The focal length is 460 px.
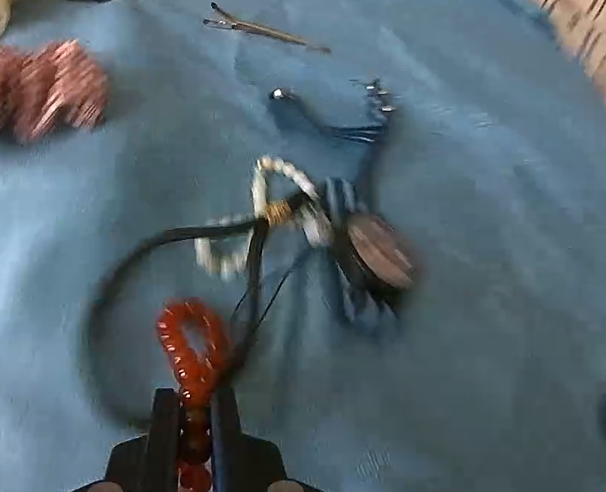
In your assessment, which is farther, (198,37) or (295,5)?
(295,5)

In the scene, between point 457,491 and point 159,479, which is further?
point 457,491

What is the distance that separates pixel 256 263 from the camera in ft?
0.577

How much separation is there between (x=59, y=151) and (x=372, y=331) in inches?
5.65

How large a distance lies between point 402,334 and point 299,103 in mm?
126

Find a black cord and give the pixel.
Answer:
(140, 254)

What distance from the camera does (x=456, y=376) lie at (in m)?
0.174

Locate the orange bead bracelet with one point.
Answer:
[190,352]

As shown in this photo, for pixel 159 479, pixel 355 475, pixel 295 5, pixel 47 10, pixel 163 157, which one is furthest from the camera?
pixel 295 5

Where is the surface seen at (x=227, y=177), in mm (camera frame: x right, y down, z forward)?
(-31, -29, 193)

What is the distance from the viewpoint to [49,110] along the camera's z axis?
150 mm

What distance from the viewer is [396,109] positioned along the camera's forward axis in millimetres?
267

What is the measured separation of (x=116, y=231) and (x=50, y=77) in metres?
0.067

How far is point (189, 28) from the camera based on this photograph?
262 millimetres

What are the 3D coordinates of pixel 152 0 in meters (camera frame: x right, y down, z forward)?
(-0.095, -0.174, 0.275)

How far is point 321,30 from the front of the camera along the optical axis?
0.307m

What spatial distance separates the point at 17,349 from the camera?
12.3 centimetres

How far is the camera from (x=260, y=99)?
23.3 cm

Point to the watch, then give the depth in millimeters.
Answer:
[380,250], 187 millimeters

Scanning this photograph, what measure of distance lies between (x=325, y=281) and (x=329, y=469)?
73 millimetres
